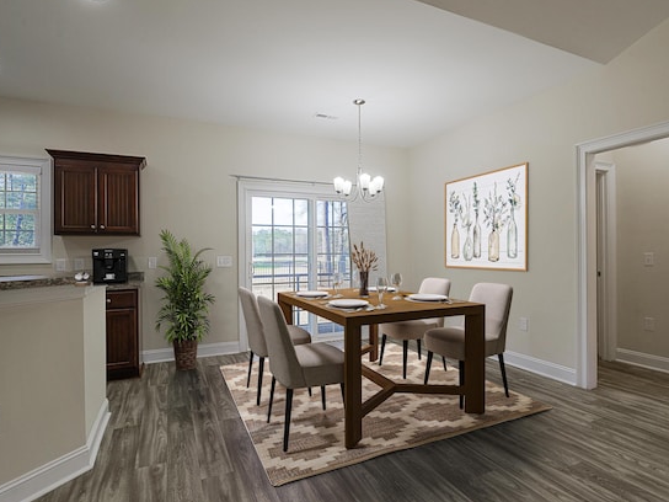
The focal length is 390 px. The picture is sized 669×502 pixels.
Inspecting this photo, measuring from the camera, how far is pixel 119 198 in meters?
4.01

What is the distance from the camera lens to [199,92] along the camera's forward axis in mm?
3810

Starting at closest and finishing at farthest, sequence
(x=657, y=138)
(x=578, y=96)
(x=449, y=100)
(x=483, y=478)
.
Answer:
(x=483, y=478) < (x=657, y=138) < (x=578, y=96) < (x=449, y=100)

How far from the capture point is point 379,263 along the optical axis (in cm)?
544

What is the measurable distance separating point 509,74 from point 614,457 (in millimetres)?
3008

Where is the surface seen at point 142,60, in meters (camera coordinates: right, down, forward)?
(-1.53, -1.52, 3.20)

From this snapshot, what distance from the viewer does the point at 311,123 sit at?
4.64 meters

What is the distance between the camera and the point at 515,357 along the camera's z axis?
12.9 ft

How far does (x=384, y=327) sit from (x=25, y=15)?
11.6ft

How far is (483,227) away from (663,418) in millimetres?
2319

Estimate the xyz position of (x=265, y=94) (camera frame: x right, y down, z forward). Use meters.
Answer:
(-0.67, -1.53, 3.83)

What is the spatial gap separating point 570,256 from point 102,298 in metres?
3.80

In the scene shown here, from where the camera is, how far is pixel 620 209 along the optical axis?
4.13 m

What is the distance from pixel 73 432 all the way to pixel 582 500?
2632 mm

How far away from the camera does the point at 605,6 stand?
8.59 ft

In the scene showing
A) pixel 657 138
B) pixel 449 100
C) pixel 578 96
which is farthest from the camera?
pixel 449 100

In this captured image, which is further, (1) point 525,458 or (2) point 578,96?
(2) point 578,96

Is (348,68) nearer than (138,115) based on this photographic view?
Yes

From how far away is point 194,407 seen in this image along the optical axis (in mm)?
3072

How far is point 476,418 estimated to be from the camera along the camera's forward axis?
2701 mm

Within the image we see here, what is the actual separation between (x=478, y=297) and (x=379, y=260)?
223 cm

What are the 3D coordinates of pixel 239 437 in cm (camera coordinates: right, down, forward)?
(-61, 121, 257)

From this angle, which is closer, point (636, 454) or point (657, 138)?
point (636, 454)
